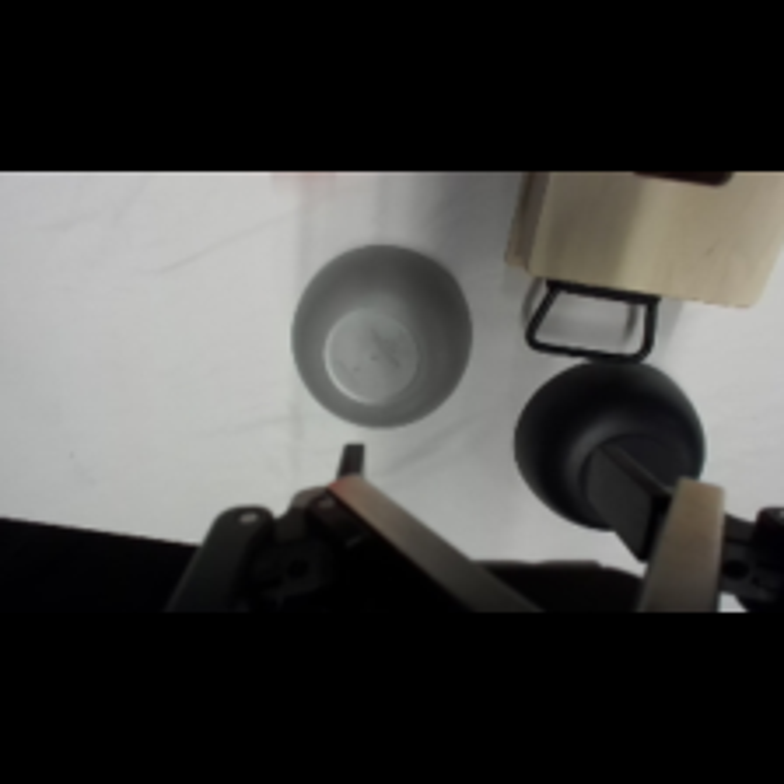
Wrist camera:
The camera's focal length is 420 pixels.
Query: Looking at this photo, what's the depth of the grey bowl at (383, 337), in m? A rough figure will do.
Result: 0.35 m
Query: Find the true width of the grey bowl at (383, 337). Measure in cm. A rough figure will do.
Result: 16 cm
